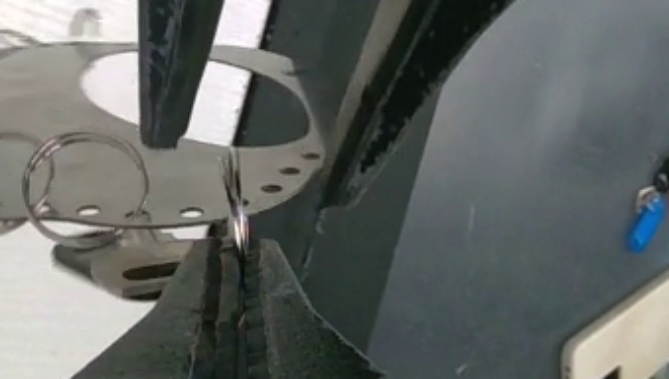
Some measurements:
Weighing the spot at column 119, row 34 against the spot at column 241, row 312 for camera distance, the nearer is the spot at column 241, row 312.
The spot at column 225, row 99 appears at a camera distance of 40.7 cm.
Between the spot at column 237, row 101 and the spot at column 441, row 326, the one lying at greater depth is the spot at column 441, row 326.
